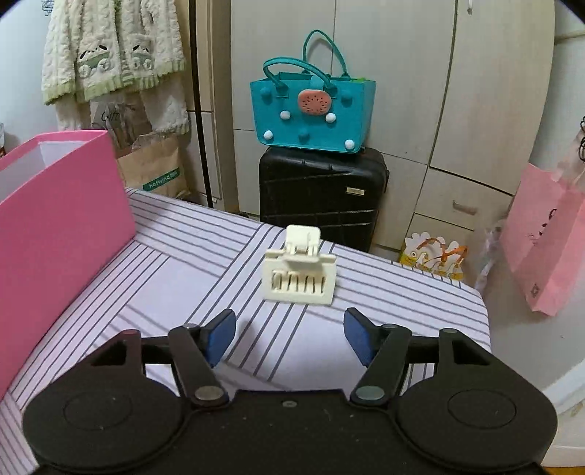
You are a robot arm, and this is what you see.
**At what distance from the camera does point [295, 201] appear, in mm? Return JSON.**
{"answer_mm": 778}

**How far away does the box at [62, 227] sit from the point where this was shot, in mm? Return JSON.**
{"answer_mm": 157}

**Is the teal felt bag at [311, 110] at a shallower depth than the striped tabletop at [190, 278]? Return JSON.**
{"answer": false}

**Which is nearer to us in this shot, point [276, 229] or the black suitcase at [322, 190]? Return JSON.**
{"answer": "point [276, 229]"}

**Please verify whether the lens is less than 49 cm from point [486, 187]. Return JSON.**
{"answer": false}

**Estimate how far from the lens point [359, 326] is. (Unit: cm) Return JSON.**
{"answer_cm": 10.9}

